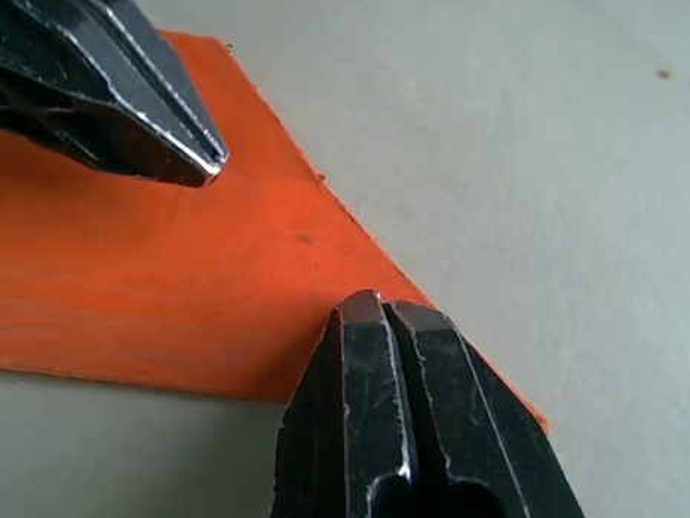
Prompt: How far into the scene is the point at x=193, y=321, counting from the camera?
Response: 0.098 m

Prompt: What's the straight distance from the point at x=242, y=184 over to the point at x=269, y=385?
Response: 0.041 m

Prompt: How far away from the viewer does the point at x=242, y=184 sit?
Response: 0.116 m

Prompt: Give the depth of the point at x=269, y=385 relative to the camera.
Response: 0.097 m

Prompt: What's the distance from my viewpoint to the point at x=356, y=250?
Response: 0.114 m

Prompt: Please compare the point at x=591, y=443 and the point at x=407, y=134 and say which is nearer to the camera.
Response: The point at x=591, y=443

